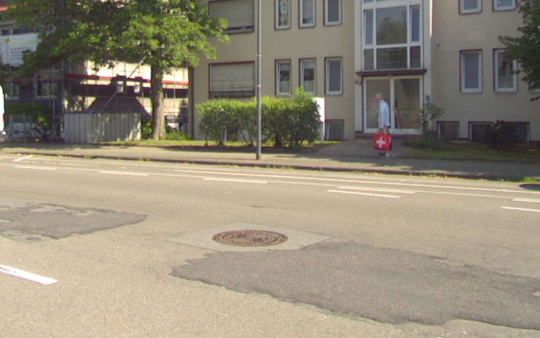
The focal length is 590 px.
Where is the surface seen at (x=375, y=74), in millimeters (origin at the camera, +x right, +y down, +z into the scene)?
(3886, -3424, 22304)

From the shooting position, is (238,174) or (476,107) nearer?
(238,174)

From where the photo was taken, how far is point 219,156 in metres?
18.6

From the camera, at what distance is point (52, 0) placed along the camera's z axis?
935 inches

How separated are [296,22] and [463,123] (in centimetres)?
773

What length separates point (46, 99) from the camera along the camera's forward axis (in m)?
31.8

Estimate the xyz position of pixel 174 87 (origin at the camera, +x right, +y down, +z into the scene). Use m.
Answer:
(-6.47, -5.34, 39.62)

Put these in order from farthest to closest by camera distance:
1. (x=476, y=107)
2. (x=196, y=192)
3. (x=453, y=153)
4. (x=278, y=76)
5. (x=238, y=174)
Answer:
(x=278, y=76) → (x=476, y=107) → (x=453, y=153) → (x=238, y=174) → (x=196, y=192)

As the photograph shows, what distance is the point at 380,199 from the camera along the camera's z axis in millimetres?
9957

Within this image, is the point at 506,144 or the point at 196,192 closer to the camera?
the point at 196,192

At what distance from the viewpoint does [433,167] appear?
49.9ft

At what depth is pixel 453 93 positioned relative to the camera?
74.1ft

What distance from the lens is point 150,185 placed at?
11.5 metres

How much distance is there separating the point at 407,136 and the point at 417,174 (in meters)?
5.92

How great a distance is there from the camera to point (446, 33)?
22.5m

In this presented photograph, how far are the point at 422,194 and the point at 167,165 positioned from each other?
8227 mm

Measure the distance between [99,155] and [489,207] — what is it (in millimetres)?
13471

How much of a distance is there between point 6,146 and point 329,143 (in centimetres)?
1320

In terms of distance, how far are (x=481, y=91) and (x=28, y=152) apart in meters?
16.6

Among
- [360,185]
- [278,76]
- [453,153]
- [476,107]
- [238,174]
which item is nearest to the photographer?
[360,185]

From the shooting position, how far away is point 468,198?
34.0ft

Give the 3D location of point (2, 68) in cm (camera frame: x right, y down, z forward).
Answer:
(-1339, -480, 2828)

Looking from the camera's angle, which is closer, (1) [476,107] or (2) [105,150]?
(2) [105,150]
